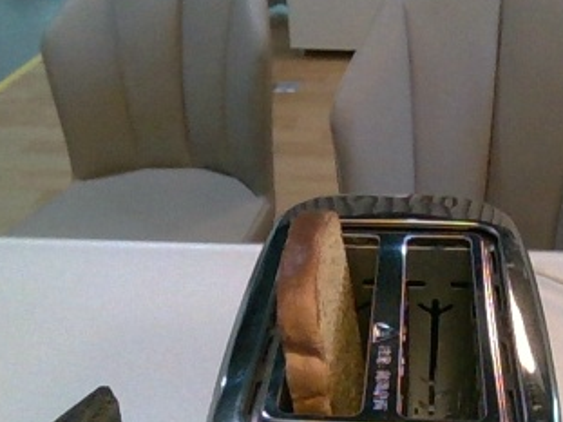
### Relative to the camera, is the spot at 276,386 nearer than the spot at 411,297?
Yep

### Judging from the image, how far is the spot at 513,86 from the spot at 411,297? Answer in a sentence.
As the crow flies, the spot at 513,86 to the spot at 411,297 is 752 mm.

### Is the camera more than 800 mm away from the spot at 129,95?
Yep

### What distance is the spot at 333,297 from the camera at? Answer in a sentence.
In this image, the depth of the spot at 333,297 is roughly 357 mm.

### Calculate the distance from the spot at 276,386 to the spot at 357,163. Answer in a sentence.
A straight line from the spot at 276,386 to the spot at 357,163 would be 774 mm long.

### camera to the spot at 513,86 distance pls
Answer in a sentence.
Along the camera's viewing axis, the spot at 513,86 is 1096 mm out.

### From the viewpoint of this shot, is the spot at 357,163 under 700 mm away?
Nope

